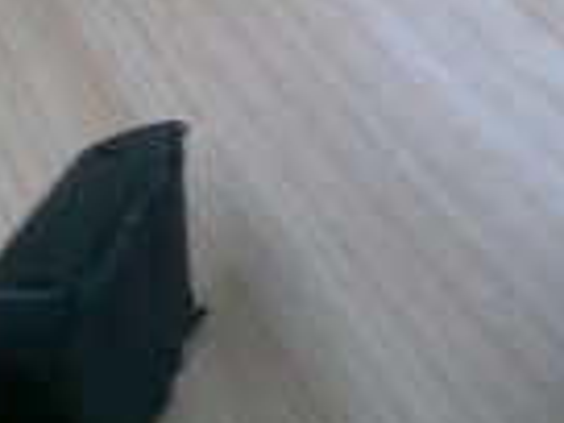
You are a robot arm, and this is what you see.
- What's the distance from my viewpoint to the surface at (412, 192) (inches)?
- 4.5 inches
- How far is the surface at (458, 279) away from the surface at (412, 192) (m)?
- 0.013 meters
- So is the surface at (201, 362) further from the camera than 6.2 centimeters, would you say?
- yes
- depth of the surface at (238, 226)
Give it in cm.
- 11.4 centimeters
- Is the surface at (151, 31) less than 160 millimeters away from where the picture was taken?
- yes
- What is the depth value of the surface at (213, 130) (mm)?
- 120 millimeters
